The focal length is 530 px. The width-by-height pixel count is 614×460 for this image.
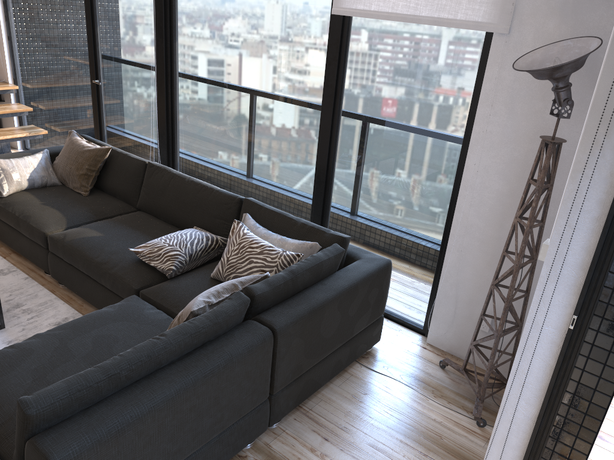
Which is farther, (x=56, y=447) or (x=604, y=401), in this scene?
(x=604, y=401)

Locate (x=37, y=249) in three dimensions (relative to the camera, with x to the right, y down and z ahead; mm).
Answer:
(-1793, 75, 3538)

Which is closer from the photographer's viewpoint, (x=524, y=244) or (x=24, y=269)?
(x=524, y=244)

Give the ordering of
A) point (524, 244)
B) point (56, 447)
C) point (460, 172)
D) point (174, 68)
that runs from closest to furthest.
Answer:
point (56, 447) < point (524, 244) < point (460, 172) < point (174, 68)

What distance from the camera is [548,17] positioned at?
238 centimetres

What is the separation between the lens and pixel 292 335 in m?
2.35

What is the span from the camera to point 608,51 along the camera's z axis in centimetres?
143

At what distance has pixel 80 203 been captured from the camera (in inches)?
151

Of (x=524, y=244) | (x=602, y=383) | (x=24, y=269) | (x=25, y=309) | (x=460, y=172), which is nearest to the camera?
(x=602, y=383)

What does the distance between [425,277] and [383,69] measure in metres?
1.25

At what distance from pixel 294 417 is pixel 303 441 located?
160mm

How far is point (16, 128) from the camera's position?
550cm

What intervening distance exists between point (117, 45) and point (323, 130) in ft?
7.46

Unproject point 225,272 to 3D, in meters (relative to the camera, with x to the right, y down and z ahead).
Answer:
(-0.44, 0.18, 2.86)

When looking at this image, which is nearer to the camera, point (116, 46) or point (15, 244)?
point (15, 244)

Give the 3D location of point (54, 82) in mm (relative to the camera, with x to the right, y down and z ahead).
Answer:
(-2512, -1554, 5298)

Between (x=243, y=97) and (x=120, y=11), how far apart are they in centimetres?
151

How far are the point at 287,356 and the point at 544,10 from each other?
6.32 ft

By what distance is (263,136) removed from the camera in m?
3.76

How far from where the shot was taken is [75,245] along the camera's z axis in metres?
3.27

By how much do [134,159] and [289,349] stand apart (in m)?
2.24

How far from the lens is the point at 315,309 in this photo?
245 cm

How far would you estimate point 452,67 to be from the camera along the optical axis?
279 centimetres
